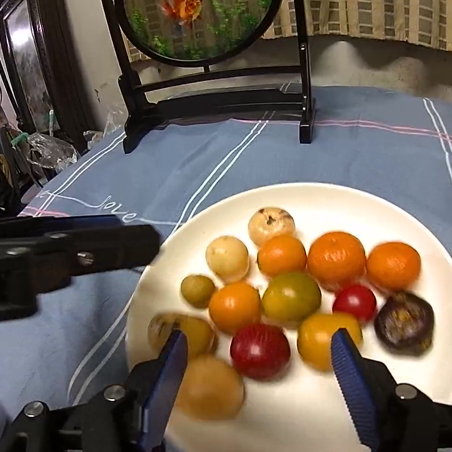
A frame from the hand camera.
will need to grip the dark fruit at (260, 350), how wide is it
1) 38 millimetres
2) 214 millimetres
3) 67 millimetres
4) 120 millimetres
1)
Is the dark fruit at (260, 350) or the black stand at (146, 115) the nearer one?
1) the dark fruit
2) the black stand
1)
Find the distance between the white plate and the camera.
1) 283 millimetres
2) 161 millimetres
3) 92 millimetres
2)
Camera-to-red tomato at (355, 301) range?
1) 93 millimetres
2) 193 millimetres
2)
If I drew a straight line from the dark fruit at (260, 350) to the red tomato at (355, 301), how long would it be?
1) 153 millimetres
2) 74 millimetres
2)
